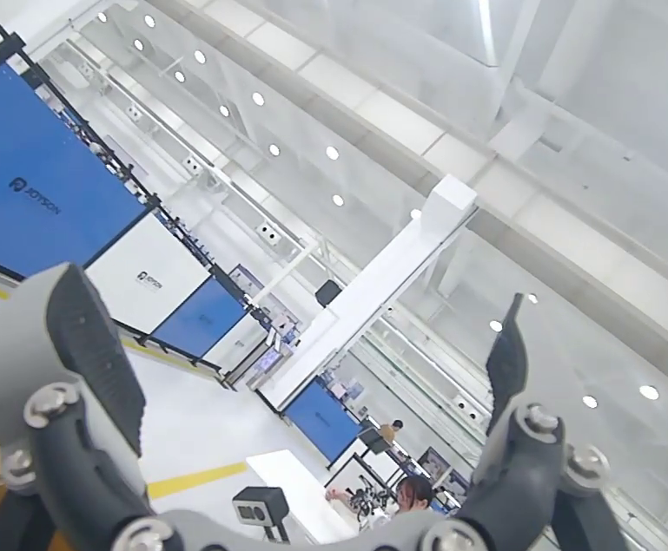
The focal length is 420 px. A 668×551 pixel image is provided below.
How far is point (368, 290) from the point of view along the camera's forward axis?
21.652ft

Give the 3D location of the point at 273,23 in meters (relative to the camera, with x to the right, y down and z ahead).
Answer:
(-0.986, -4.122, 6.624)

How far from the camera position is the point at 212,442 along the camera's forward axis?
12.003ft

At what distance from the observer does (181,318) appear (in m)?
4.420

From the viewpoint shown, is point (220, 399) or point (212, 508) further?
point (220, 399)

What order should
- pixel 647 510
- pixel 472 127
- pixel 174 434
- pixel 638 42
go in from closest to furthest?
pixel 174 434 < pixel 638 42 < pixel 472 127 < pixel 647 510

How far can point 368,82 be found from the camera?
6.299 metres

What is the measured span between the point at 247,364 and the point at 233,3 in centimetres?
594.5

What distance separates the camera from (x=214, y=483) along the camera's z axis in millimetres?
2971

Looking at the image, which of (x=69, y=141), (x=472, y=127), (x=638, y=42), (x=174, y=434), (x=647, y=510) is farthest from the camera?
(x=647, y=510)

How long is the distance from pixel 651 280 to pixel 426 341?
387.5 centimetres

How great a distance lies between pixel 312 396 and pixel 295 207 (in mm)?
3596

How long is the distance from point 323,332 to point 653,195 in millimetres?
4537

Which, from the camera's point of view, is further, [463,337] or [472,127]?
[463,337]

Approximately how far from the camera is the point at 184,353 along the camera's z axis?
494.9 centimetres

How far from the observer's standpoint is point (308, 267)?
792.2cm

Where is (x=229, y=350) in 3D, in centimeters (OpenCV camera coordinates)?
(-148.1, 107.2, 586.1)

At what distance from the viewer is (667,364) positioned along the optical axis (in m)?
5.774

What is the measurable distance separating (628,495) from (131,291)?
8.314 metres

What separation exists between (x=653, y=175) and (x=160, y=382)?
5574 millimetres

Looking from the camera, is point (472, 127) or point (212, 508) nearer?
point (212, 508)

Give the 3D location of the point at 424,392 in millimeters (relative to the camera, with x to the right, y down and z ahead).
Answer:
(1683, 2186, 7874)

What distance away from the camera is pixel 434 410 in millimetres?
7801
